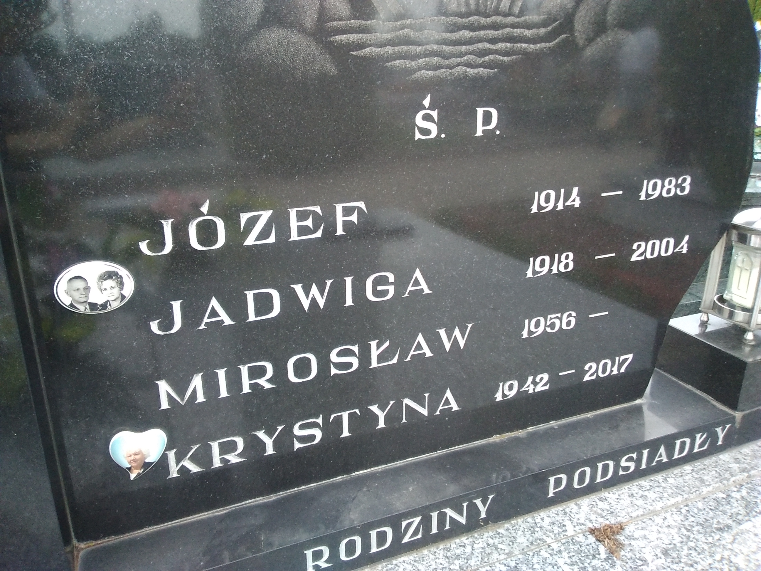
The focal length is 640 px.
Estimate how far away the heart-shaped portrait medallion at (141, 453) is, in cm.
108.4
